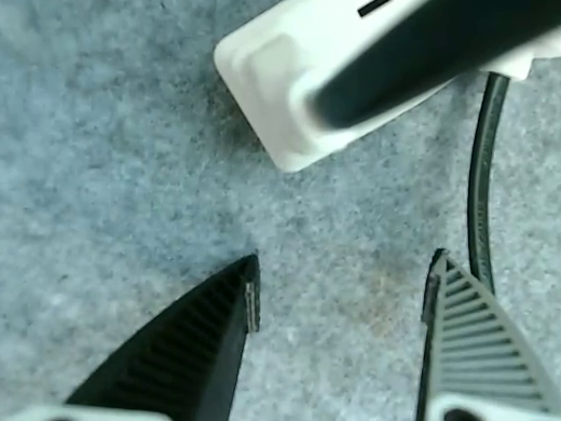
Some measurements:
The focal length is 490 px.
The distance from the camera to point (304, 68) is 3.4 inches.
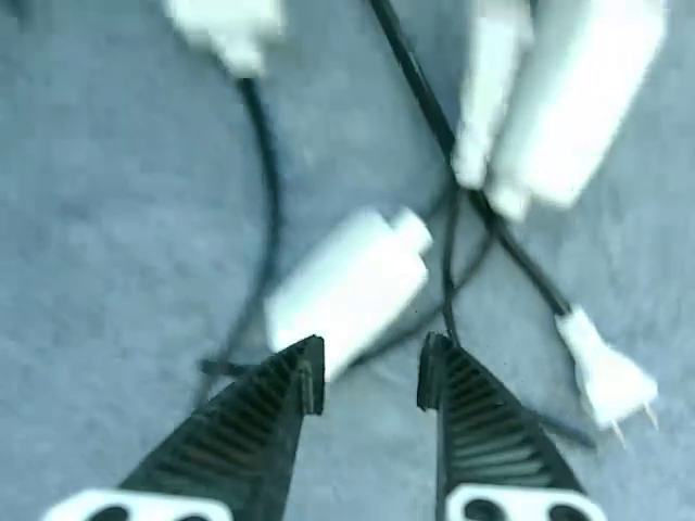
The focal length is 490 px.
The distance from the camera to the white connector located at (348, 289) is 5.7 inches.
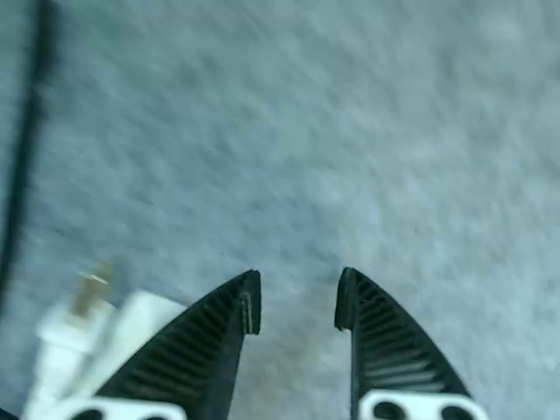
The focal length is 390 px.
The distance from the camera to point (262, 371) is 6.0 inches.
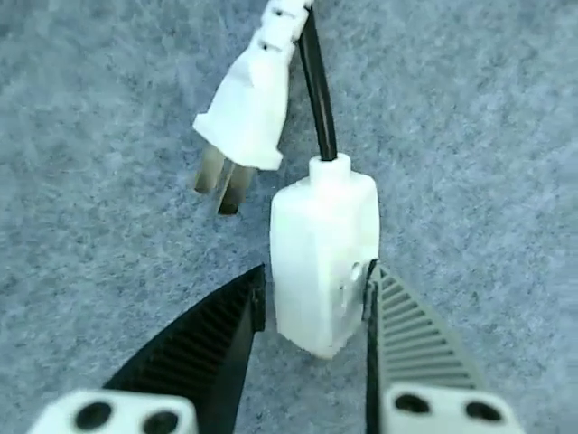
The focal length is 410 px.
The distance from the camera to the socket located at (324, 239) is 4.2 inches.
